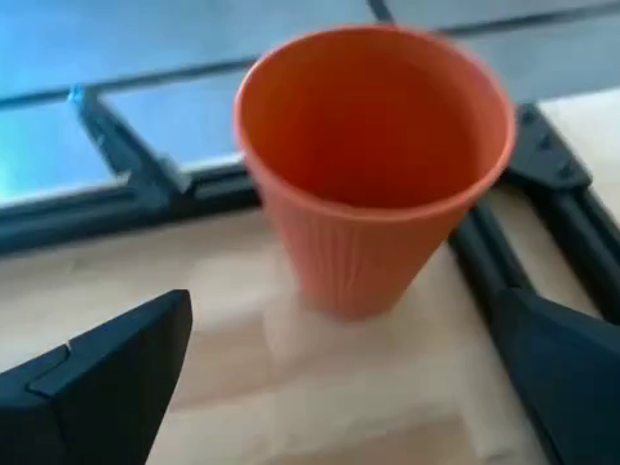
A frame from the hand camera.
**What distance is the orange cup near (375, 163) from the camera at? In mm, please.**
around 178 mm

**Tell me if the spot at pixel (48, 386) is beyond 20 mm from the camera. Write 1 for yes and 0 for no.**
1

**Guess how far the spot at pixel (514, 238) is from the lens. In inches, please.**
around 8.5 in

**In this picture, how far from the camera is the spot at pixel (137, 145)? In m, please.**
around 0.207 m

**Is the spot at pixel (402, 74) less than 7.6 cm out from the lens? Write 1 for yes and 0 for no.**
0

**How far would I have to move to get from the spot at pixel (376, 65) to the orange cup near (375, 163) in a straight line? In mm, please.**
around 43 mm

